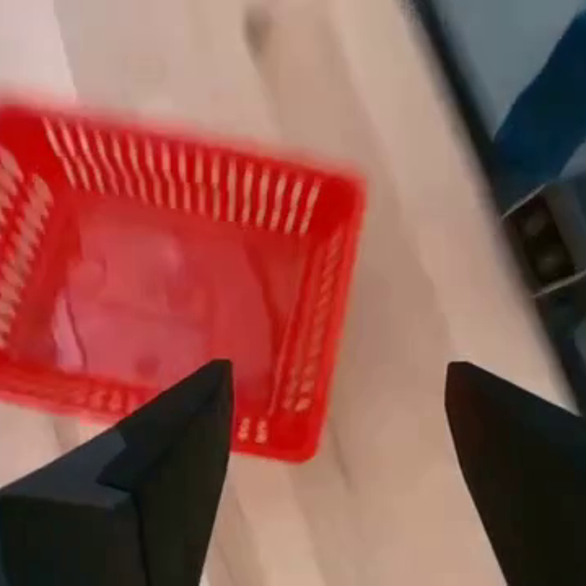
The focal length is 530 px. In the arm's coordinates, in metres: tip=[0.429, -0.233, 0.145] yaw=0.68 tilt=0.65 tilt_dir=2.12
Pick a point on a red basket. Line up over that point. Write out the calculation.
Red basket: at (145, 253)
Spot straight below the gripper: (297, 420)
Gap right in the picture: about -0.068 m
Gap up in the picture: about 0.082 m
Picture right, in the arm's axes = (cos(yaw), sin(yaw)) = (cos(0.68), sin(0.68)) = (0.778, 0.629)
Picture up, in the arm's axes = (-sin(yaw), cos(yaw)) = (-0.629, 0.778)
Move = gap right * picture right + gap up * picture up = -0.068 * (0.778, 0.629) + 0.082 * (-0.629, 0.778) = (-0.104, 0.021) m
New position = tip + move = (0.429, -0.233) + (-0.104, 0.021) = (0.325, -0.212) m
Distance to move = sqrt((-0.104)^2 + 0.021^2) = 0.106 m
Lined up to begin with (within 0.02 m)? 0.106 >= 0.02, so no
